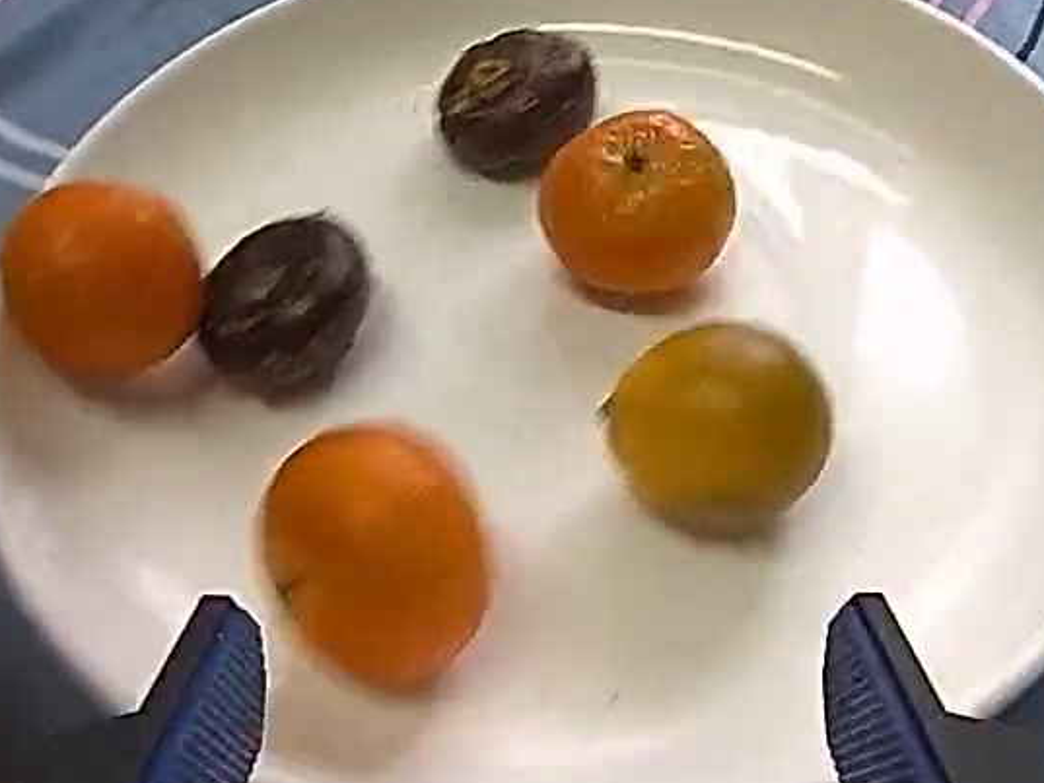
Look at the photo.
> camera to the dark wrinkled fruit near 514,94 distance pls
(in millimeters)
292 mm.
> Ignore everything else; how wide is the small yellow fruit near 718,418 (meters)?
0.04 m.
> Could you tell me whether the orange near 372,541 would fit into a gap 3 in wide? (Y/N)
Y.
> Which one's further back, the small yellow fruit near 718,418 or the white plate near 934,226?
The white plate.
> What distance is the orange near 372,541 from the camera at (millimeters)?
188 mm.
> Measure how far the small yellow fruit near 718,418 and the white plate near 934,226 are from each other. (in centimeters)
10 cm.
